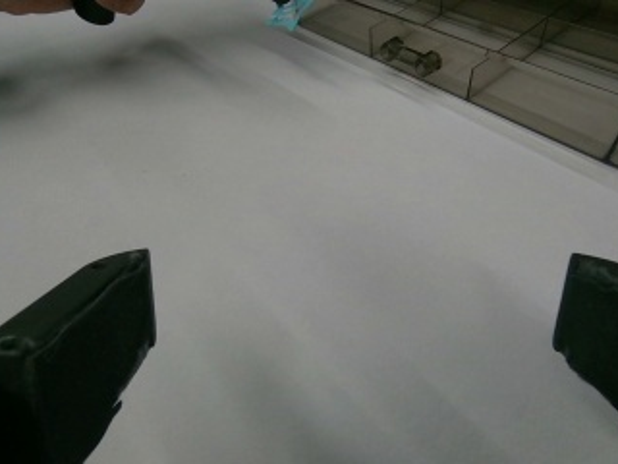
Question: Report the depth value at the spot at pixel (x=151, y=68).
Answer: 285 millimetres.

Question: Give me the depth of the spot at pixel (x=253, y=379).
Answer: 138 millimetres.

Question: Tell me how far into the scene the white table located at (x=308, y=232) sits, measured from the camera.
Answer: 175 millimetres.

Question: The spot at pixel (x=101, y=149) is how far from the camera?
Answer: 231 millimetres.

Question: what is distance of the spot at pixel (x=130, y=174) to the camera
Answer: 214 millimetres.

